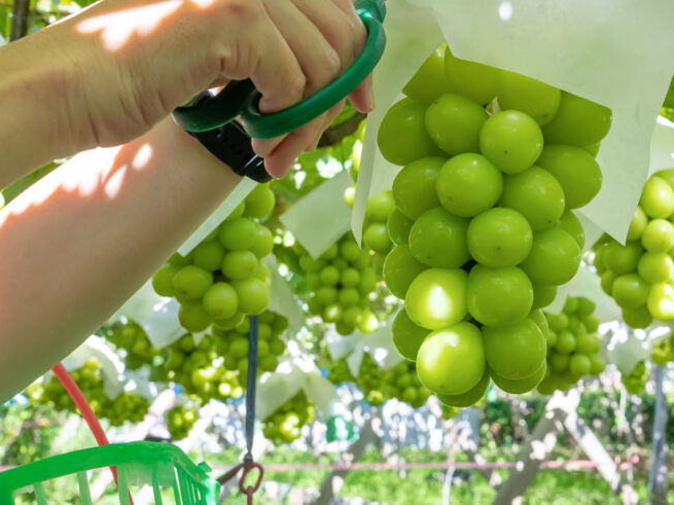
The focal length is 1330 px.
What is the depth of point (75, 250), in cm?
80.9
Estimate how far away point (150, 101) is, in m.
0.58
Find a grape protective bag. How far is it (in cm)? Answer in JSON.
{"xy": [544, 40], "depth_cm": 69.9}
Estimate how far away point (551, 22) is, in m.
0.70
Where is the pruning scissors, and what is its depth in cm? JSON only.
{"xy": [350, 78], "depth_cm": 62.6}
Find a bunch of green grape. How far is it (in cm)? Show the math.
Pixel: (485, 220)
Opposite edges: (468, 403), (497, 71)
Span in pixels = √((497 − 468)² + (403 − 71)²) = 333 px
True span ≈ 17.9 cm
Depth = focal length × true span / span in pixels = 1330 × 17.9 / 333 = 71.5 cm
